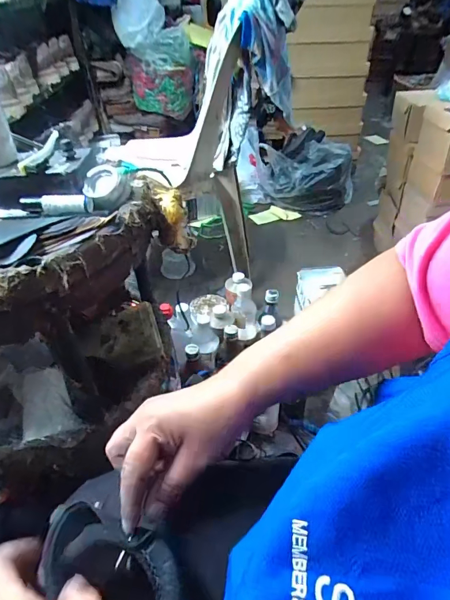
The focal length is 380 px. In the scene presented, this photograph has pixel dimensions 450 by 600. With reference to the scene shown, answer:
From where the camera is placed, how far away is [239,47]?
76.3 cm

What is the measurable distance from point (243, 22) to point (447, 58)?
1.585 meters

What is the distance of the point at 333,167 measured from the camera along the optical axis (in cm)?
156.4

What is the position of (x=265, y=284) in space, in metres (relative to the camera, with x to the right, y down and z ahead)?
(0.146, -0.055, 1.372)

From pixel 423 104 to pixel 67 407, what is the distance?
1.127 m

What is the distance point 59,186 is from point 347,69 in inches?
62.08

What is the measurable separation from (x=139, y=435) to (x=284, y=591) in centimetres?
15.0

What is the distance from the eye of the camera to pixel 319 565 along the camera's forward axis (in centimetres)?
16.6

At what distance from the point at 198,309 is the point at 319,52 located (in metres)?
1.263

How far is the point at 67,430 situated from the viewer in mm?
491

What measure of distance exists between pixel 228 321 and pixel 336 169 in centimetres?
96.6

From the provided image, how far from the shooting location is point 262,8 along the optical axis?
720 millimetres

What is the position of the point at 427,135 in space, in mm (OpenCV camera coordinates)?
(532, -434, 1006)

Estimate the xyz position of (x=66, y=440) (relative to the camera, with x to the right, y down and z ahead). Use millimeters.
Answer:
(-205, 182, 494)

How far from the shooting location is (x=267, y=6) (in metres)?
0.733

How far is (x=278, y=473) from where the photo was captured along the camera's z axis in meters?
0.337

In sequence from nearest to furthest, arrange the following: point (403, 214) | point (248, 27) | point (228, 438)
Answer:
point (228, 438) < point (248, 27) < point (403, 214)

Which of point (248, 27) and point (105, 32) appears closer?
point (248, 27)

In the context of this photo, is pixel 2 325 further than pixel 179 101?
No

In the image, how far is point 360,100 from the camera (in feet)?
5.488

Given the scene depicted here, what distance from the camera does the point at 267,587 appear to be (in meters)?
0.166

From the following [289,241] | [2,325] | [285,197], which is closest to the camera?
[2,325]

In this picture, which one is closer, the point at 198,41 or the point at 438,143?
the point at 438,143
